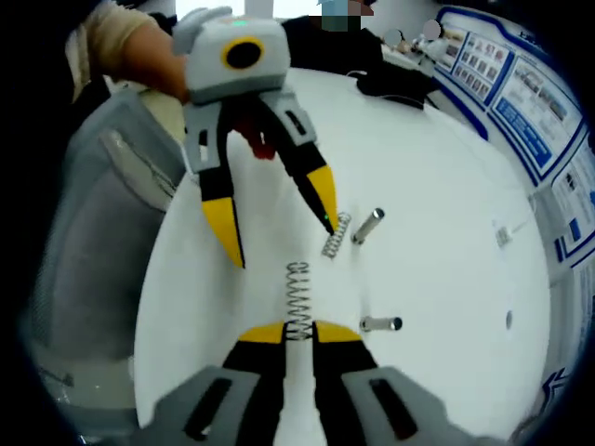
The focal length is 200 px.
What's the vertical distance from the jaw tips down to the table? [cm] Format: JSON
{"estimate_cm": 5.4}

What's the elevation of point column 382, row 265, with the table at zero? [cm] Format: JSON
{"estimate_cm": 0.0}

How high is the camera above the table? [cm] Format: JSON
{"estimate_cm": 19.3}

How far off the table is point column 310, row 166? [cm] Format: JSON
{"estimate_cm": 9.4}

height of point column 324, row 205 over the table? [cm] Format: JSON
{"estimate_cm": 8.0}

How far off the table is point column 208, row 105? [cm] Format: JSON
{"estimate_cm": 12.4}

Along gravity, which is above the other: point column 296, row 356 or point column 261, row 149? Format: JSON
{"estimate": "point column 261, row 149"}

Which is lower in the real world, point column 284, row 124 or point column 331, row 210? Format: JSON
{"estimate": "point column 331, row 210"}

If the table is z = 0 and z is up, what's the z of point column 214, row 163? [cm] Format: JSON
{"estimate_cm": 10.3}

